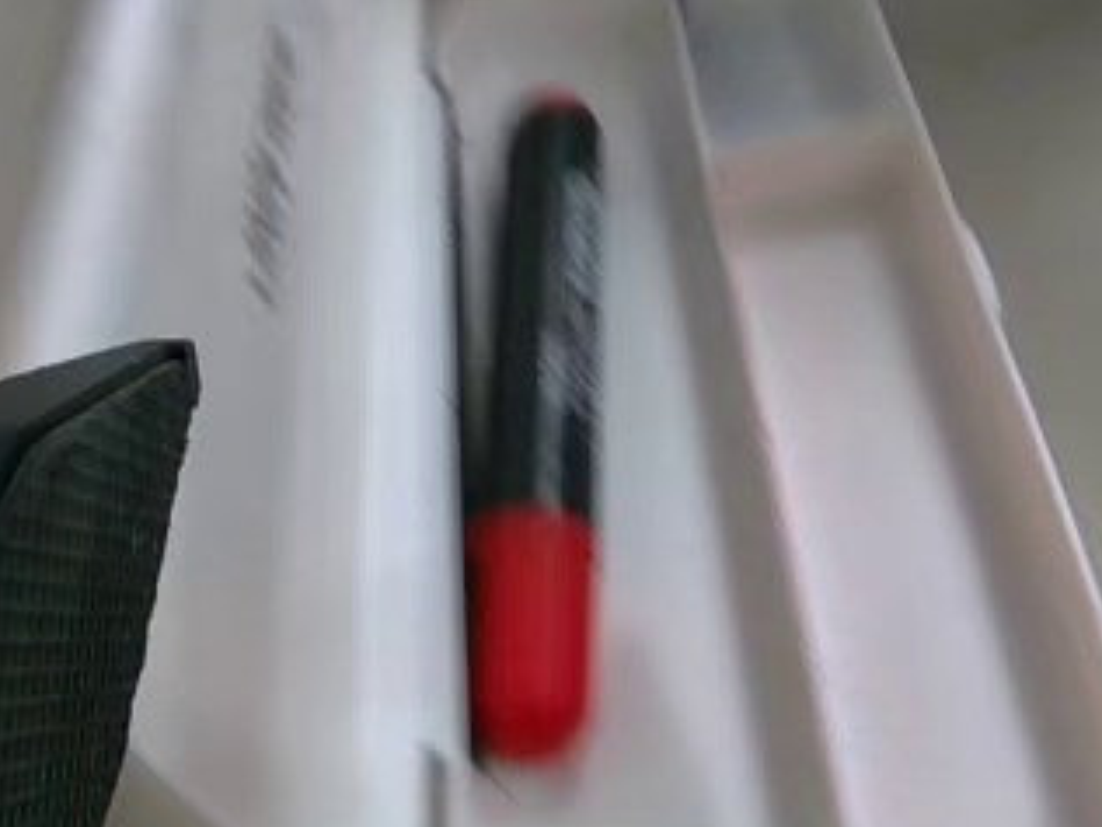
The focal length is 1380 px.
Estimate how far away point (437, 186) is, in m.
0.213
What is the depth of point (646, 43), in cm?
23.5
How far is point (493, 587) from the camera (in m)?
0.162
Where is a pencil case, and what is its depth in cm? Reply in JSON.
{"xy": [929, 622], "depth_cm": 16.2}
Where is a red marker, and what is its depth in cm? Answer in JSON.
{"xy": [545, 465], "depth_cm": 17.3}
